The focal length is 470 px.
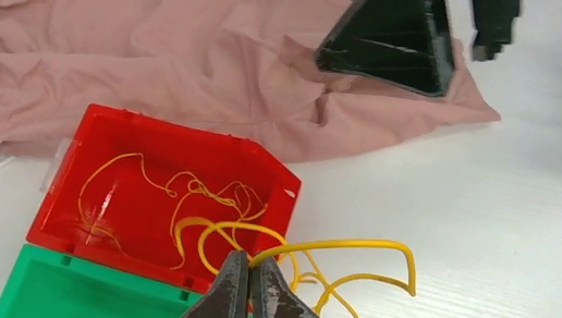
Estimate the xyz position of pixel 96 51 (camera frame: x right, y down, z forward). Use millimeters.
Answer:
(-182, -105, 464)

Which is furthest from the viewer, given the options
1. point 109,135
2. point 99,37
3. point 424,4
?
point 99,37

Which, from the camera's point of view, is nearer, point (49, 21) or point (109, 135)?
point (109, 135)

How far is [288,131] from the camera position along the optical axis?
0.425 metres

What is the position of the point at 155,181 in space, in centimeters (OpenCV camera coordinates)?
(-11.4, 2.1, 42.2)

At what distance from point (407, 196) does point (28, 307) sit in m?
0.328

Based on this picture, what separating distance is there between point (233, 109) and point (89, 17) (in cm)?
18.1

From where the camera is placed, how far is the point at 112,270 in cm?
31.8

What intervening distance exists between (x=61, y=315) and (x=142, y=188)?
0.127m

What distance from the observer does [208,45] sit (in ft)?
1.539

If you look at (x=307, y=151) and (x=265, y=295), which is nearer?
(x=265, y=295)

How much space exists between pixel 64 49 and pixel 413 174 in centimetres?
35.7

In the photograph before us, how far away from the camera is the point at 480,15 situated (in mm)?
210

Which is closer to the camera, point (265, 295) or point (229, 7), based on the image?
point (265, 295)

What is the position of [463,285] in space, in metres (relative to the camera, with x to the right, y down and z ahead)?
(0.156, 0.109, 0.403)

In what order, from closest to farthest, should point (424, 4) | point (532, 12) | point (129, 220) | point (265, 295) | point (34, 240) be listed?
point (265, 295) < point (424, 4) < point (34, 240) < point (129, 220) < point (532, 12)

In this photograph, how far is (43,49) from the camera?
0.459 meters

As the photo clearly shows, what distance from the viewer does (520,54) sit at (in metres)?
0.507

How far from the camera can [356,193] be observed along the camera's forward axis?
434 mm

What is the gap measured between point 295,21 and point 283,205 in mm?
197

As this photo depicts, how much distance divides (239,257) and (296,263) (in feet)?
0.918

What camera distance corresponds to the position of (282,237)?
0.378m

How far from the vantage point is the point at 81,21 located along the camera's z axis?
473mm
